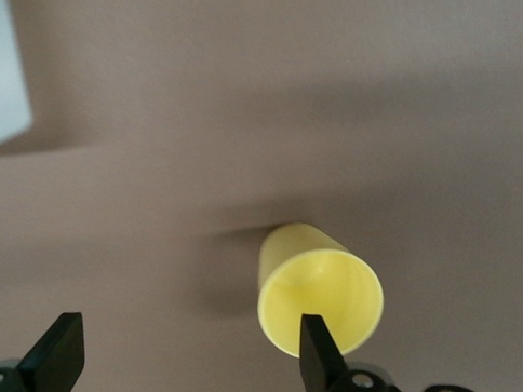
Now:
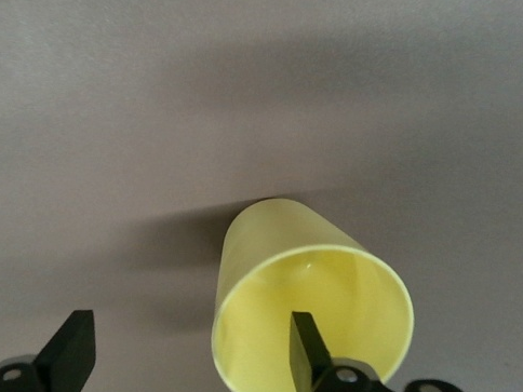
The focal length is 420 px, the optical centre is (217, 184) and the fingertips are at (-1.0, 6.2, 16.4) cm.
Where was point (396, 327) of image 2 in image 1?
[369, 313]
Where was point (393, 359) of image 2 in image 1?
[362, 335]
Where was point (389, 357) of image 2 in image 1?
[359, 335]
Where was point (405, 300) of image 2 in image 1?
[378, 293]
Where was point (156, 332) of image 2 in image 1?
[207, 318]
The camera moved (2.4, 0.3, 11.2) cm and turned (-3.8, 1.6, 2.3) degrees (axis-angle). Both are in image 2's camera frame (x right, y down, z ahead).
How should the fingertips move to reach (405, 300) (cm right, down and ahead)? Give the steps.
Same point in image 1: (378, 293)
Lens distortion: small
Without the rotation = (378, 293) rotated by (3.8, -1.6, -2.3) degrees = (366, 257)
Disparity in y = 257 - 300 = -43 px
Pixels from centre = 257 - 184 = 73 px
Depth = (focal length * move down - pixels from centre * move ahead) / disparity = (420 * 0.3 - 73 * 11.2) / (-43) = (126 - 817.6) / (-43) = -691.6 / (-43) = 16.1 cm
Right of the camera = (x - centre x) * depth / focal length = (405 - 217) * 16.1 / 420 = 7.2 cm
Down from the camera = (y - centre y) * depth / focal length = (300 - 184) * 16.1 / 420 = 4.4 cm
From the fingertips = (right, down, depth) - fingertips = (7.2, 4.4, 16.1) - (-1.0, 6.2, 16.4) = (8.2, -1.8, -0.3) cm
Is that point where the fingertips would close? no
